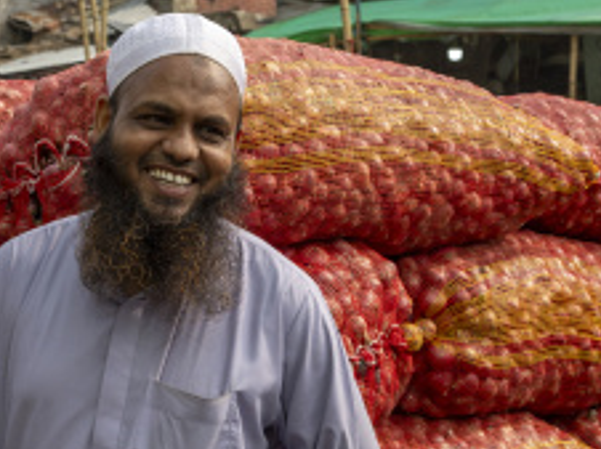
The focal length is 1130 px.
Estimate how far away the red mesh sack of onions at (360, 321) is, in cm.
237.3
